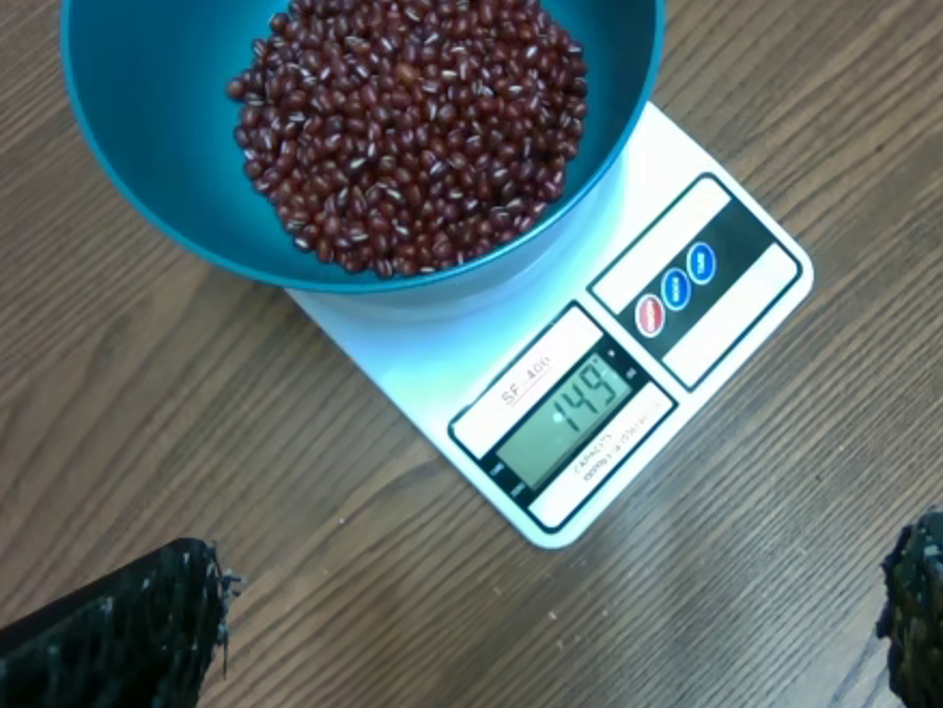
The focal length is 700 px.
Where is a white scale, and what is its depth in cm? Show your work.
Location: (556, 356)
Edges: (419, 430), (701, 148)
Size in pixels = sqrt((701 - 419)**2 + (430 - 148)**2) = 399 px
Physical size ~ 15.2 cm
Distance from the camera = focal length * physical size / size in pixels = 700 * 15.2 / 399 = 26.7 cm
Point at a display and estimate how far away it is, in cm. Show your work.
Location: (590, 394)
Edges: (514, 470), (613, 371)
Size in pixels = sqrt((613 - 514)**2 + (470 - 371)**2) = 140 px
Physical size ~ 5.1 cm
Distance from the camera = focal length * physical size / size in pixels = 700 * 5.1 / 140 = 25.5 cm
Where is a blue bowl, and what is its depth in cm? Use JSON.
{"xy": [169, 5], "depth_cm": 22.5}
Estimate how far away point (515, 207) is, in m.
0.235
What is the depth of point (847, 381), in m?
0.280
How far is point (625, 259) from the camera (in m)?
0.265
